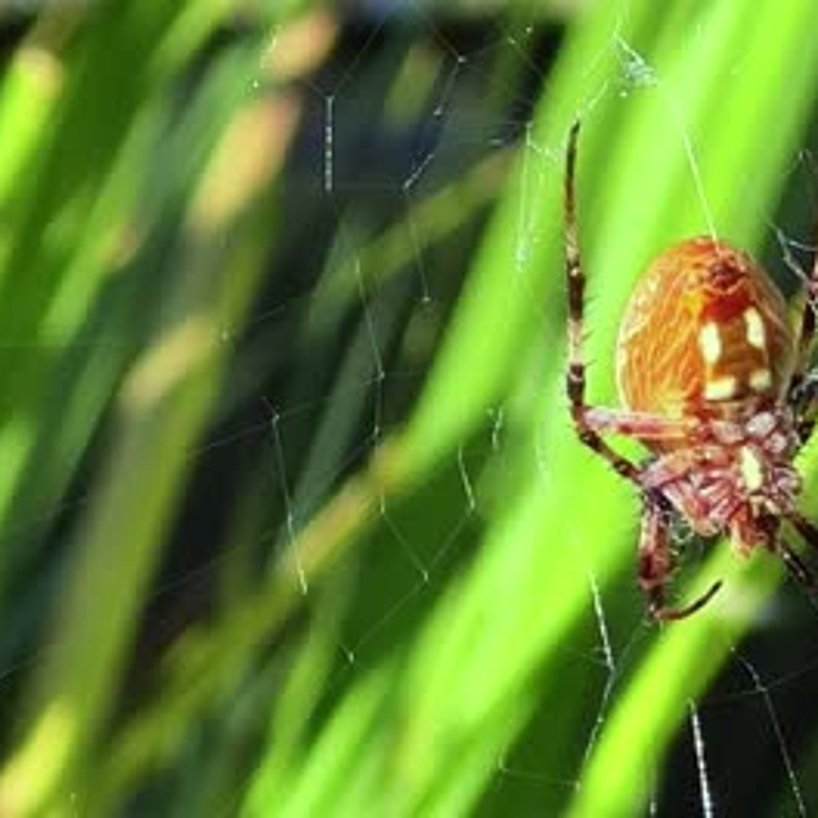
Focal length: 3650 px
[INFO] measured depth of the spider located at (708, 395) (inches): 7.0
[INFO] pixel (633, 44) distance to camera (inches): 7.0
[INFO] pixel (79, 670) depth estimate (inches): 6.5
[INFO] pixel (633, 94) depth (inches): 6.9
[INFO] pixel (630, 230) z distance from camera (inches): 6.8
